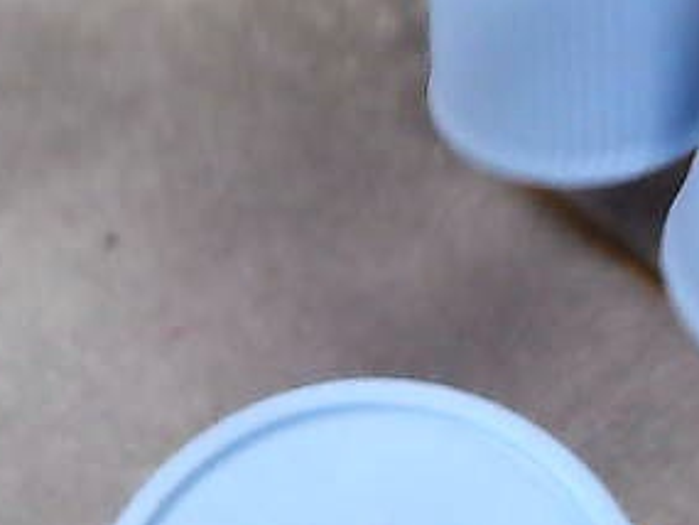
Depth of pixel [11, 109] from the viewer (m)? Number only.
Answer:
0.386
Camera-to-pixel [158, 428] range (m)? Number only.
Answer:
0.303
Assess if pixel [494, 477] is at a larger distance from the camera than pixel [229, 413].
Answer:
No.
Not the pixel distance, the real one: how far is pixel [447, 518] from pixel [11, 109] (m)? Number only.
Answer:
0.316
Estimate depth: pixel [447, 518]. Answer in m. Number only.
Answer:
0.105
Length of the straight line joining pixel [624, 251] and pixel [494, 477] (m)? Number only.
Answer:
0.218
